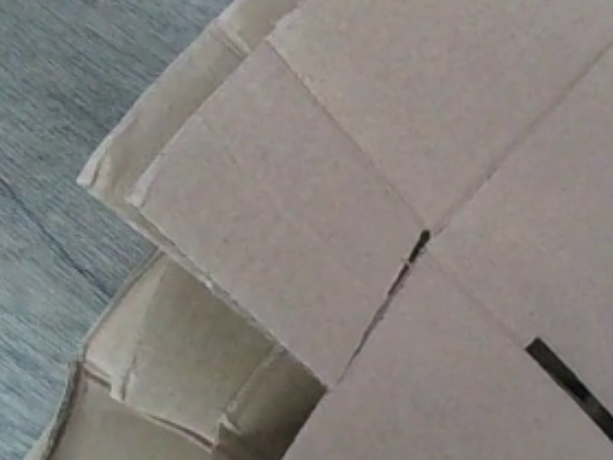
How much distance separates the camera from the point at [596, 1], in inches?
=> 6.7 in
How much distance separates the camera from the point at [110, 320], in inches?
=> 6.7 in
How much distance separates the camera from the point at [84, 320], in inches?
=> 7.3 in
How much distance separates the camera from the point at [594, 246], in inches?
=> 6.7 in
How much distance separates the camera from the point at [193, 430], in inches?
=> 6.2 in
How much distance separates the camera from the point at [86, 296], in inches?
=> 7.3 in
